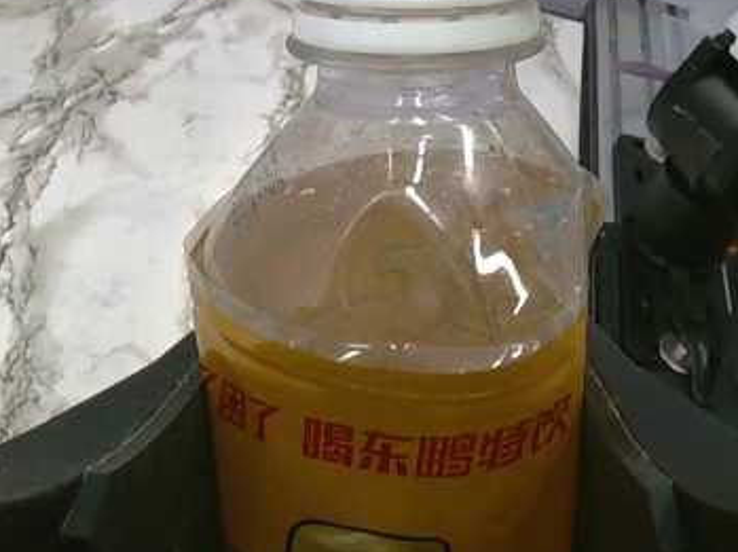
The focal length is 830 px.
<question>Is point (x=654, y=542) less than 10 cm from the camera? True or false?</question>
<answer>True.</answer>
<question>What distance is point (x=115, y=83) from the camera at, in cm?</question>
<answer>Approx. 54 cm.</answer>
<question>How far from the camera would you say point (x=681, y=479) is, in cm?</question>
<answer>Approx. 7 cm.</answer>
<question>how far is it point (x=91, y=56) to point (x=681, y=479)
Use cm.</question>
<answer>Approx. 55 cm.</answer>
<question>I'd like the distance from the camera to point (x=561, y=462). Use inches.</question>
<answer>Approx. 4 in.</answer>
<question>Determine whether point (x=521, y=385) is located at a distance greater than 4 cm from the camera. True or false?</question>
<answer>True.</answer>
